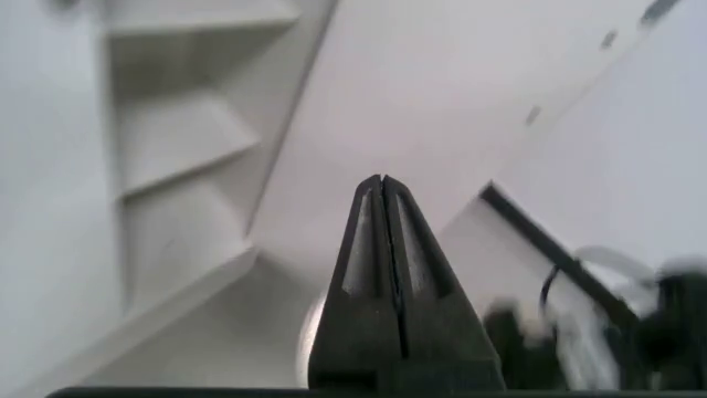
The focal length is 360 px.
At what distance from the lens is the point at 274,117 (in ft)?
1.707
